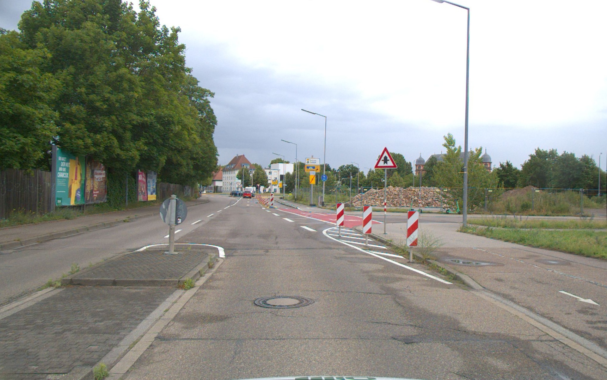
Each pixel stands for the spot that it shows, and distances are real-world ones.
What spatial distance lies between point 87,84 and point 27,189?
669 cm

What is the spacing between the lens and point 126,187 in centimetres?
3473

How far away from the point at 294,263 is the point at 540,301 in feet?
16.8

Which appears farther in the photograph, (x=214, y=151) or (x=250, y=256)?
(x=214, y=151)

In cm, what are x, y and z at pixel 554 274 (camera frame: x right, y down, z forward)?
(442, 150, 915)

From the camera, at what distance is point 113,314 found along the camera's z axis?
6.31m

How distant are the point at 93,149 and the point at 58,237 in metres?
9.02

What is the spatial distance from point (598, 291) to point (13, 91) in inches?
753

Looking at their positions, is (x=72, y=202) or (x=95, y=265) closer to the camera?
(x=95, y=265)

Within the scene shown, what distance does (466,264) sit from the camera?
10.3 m

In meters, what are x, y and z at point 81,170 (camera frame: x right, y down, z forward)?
(-11.45, -0.79, 25.78)

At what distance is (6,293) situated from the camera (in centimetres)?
748

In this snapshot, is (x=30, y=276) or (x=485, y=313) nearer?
(x=485, y=313)

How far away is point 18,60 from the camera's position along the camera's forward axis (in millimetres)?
18586

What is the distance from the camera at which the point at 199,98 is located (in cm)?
6209

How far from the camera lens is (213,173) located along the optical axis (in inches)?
2941

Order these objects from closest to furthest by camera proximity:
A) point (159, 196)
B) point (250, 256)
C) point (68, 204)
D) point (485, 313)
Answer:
point (485, 313)
point (250, 256)
point (68, 204)
point (159, 196)

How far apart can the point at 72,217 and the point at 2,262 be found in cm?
1226

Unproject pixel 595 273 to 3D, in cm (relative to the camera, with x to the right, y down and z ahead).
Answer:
(526, 150, 936)

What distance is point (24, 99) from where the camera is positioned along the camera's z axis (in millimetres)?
19859

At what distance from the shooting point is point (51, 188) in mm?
22447

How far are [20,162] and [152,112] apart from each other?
13.4 metres

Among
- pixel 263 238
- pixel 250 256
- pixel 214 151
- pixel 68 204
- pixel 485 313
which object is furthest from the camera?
pixel 214 151
